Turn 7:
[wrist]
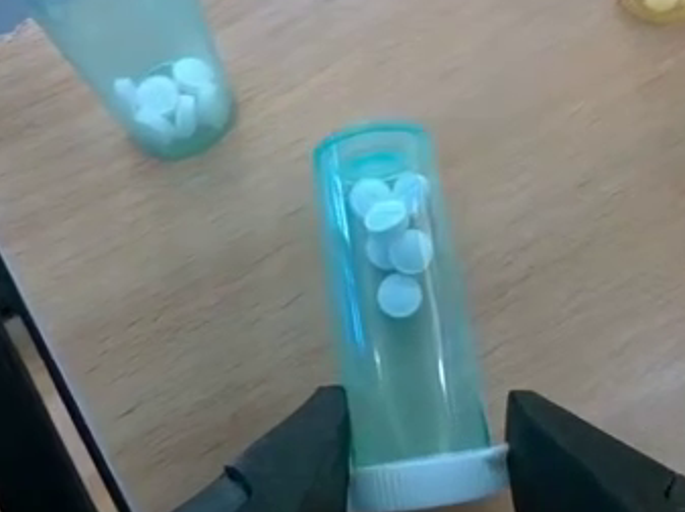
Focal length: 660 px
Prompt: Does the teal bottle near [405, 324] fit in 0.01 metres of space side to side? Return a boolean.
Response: false

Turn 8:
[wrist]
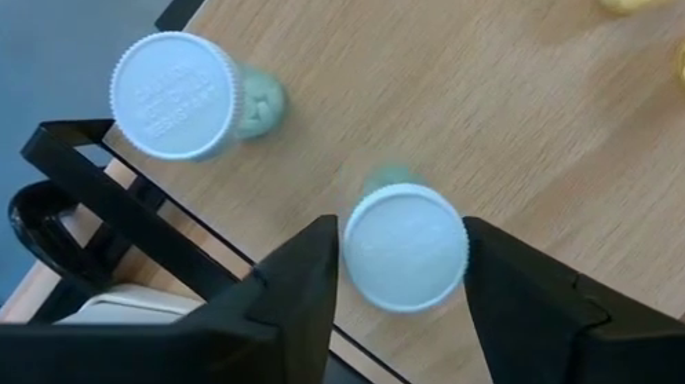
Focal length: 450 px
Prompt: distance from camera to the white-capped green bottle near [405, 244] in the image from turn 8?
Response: 0.091 metres

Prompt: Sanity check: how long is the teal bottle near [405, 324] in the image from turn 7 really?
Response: 0.068 metres

